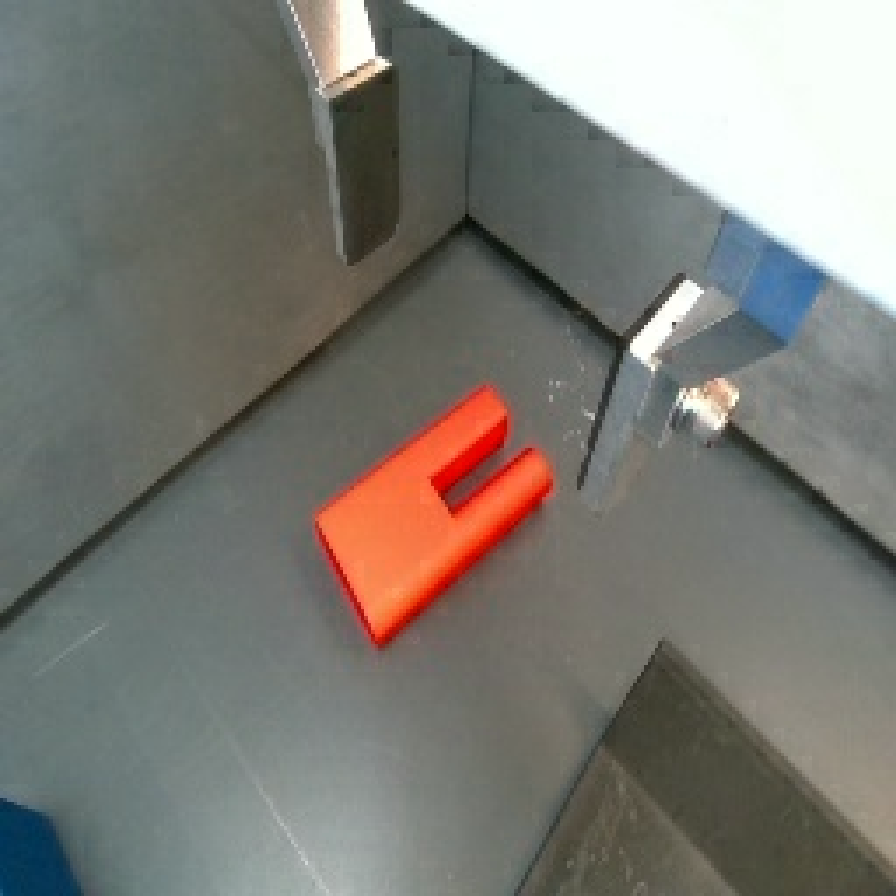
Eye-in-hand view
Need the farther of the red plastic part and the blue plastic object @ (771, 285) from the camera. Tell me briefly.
Looks like the red plastic part.
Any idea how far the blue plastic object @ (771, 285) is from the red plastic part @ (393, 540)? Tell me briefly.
Around 173 mm, point to point.
